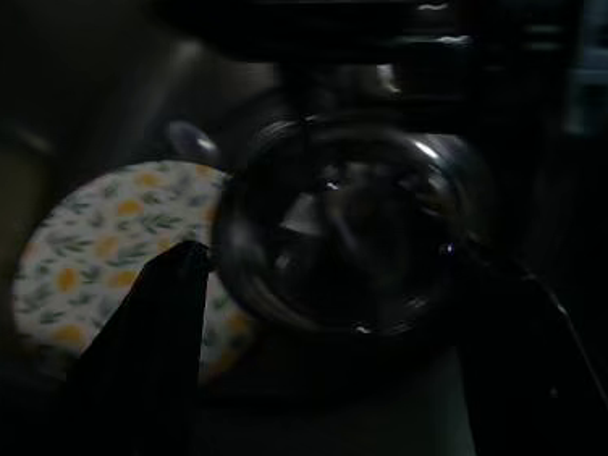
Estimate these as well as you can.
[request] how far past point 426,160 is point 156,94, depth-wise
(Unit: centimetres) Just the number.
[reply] 19.2
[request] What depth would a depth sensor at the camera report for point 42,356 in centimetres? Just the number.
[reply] 40.4
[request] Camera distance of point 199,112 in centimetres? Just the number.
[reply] 52.9
